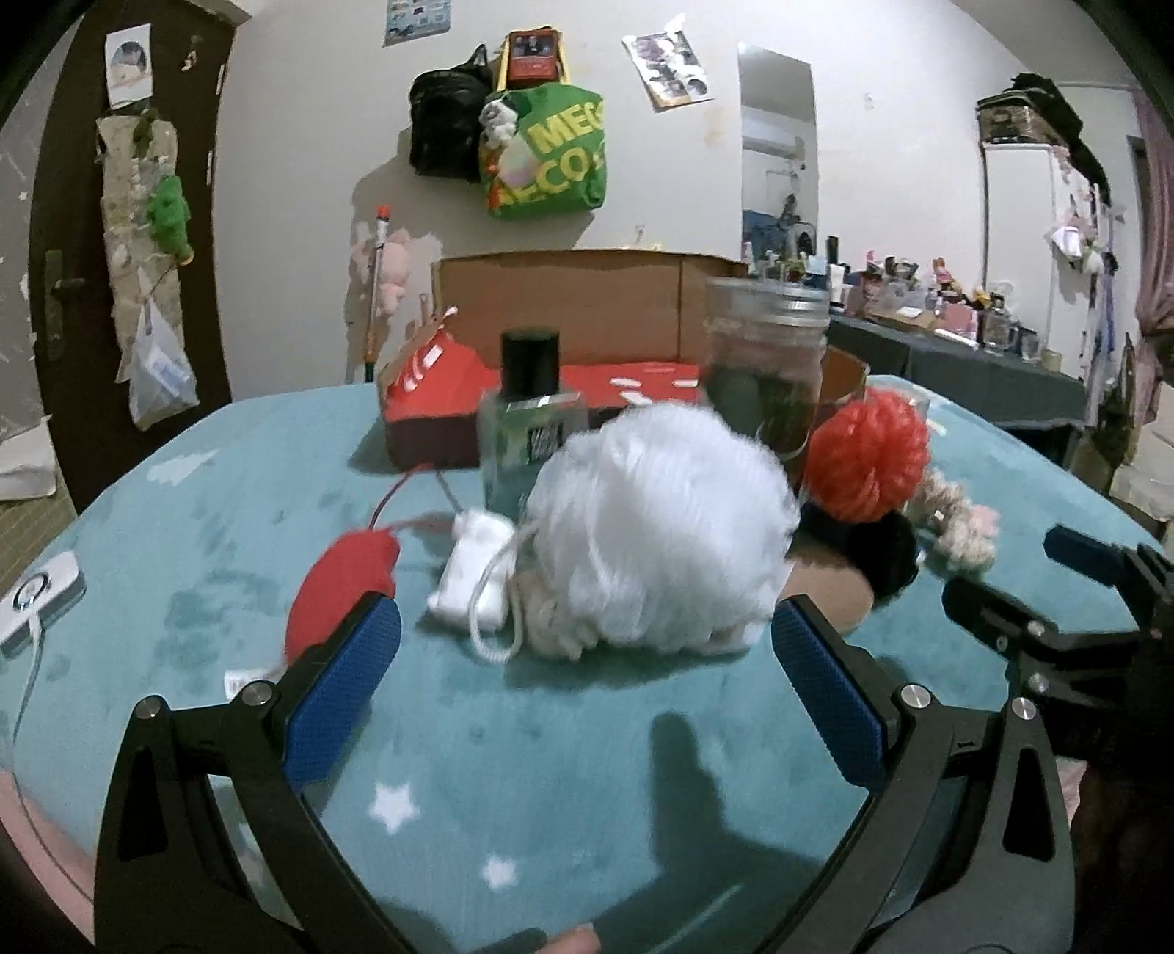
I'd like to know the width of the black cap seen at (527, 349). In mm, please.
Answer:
Roughly 23 millimeters.
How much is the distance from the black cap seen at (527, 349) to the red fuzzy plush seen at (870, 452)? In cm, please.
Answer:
Roughly 15.0 centimeters.
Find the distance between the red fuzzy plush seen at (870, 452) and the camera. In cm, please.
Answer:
Estimated at 16.5 centimeters.
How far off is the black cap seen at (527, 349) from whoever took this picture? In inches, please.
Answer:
Roughly 6.9 inches from the viewpoint.
